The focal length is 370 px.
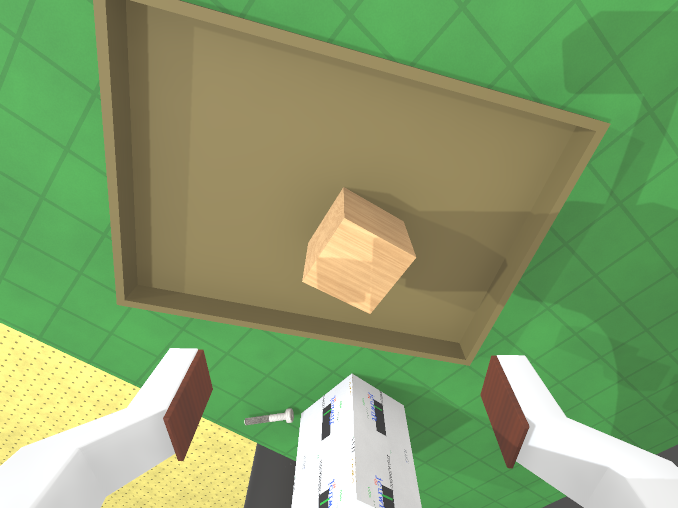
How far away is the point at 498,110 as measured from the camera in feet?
0.637

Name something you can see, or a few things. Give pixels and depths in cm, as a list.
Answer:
- cube [357,252]: 18.8 cm
- box [355,459]: 23.8 cm
- bolt [271,418]: 31.7 cm
- tray [279,156]: 20.7 cm

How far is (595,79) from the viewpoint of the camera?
0.620ft

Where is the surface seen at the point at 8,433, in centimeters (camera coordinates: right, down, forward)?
(-137.7, 74.8, 155.8)

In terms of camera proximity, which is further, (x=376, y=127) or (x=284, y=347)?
(x=284, y=347)

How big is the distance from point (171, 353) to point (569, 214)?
23.5 centimetres

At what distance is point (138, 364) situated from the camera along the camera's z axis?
0.967ft

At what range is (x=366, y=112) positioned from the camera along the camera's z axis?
0.640 ft

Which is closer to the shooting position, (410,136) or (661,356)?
(410,136)

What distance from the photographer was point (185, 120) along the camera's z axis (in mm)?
198

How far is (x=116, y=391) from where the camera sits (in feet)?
4.688

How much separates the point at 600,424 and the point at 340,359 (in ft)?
0.840

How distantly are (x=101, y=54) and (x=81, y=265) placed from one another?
0.142 m

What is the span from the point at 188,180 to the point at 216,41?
0.249 ft

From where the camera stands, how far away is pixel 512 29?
7.01 inches

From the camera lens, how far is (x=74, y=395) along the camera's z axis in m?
1.440

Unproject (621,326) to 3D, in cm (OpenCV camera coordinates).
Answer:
(21.6, 5.5, 27.5)

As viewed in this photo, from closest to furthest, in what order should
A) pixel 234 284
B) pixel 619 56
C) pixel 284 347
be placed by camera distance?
pixel 619 56 < pixel 234 284 < pixel 284 347
